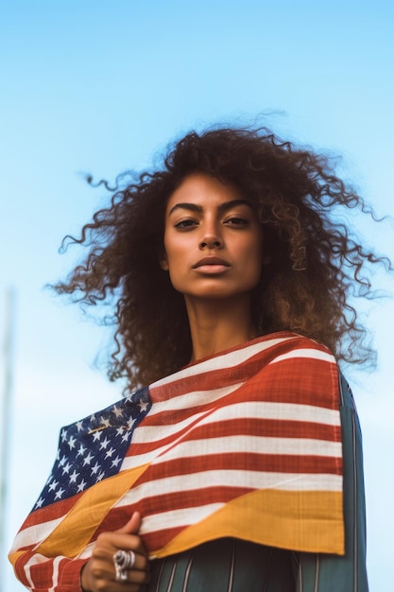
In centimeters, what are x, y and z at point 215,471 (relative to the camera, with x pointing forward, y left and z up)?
(282, -6, -52)

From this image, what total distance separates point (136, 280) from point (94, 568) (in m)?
1.49

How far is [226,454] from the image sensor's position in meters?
2.83

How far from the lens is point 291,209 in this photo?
3.47 meters

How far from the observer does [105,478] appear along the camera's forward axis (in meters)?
3.24

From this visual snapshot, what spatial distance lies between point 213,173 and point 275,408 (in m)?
1.01

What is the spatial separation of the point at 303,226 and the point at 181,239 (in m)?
0.47

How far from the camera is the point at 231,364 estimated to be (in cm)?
320

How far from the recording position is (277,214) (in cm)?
341

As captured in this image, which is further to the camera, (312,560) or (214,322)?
(214,322)

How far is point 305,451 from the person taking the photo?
2789 mm

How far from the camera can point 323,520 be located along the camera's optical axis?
8.81 feet

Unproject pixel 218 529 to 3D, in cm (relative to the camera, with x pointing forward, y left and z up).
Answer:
(270, -6, -66)

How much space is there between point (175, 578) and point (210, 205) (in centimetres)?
130

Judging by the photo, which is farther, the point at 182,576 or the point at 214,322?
the point at 214,322

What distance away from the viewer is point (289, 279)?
3535 millimetres

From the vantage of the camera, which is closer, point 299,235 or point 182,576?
point 182,576

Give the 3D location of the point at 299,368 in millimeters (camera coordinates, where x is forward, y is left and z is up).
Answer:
(2947, -318, -223)

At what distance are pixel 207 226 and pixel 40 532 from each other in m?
1.23

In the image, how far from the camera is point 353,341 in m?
3.66

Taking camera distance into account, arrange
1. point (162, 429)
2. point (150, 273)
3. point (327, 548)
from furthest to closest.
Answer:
point (150, 273), point (162, 429), point (327, 548)

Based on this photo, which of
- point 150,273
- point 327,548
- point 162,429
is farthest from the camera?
point 150,273

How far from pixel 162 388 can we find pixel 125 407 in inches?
7.8
